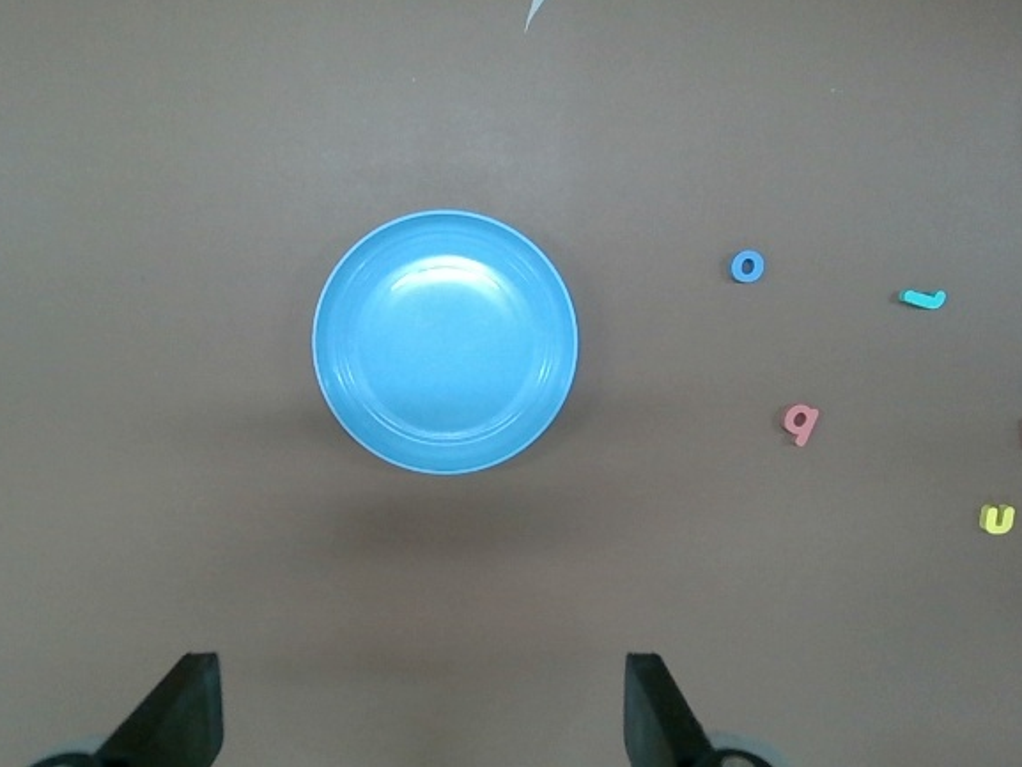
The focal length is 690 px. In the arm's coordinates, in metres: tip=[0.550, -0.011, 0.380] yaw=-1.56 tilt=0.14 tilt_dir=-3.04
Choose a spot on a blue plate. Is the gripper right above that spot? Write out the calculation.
Blue plate: pixel (445, 328)
Where the gripper would land: (447, 377)
Error right in the image ≈ -0.002 m
Error up in the image ≈ 0.038 m
Image right, in the arm's axes = (cos(yaw), sin(yaw)) = (cos(-1.56), sin(-1.56)) = (0.011, -1.000)
Image up, in the arm's axes = (-sin(yaw), cos(yaw)) = (1.000, 0.011)
Move = error right · image right + error up · image up = -0.002 · (0.011, -1.000) + 0.038 · (1.000, 0.011) = (0.038, 0.002) m
Target = tip + move = (0.550, -0.011) + (0.038, 0.002) = (0.588, -0.009) m
Distance to move = √(0.038² + 0.002²) = 0.038 m
Lined up (within 0.02 m)? 0.038 ≥ 0.02, so no
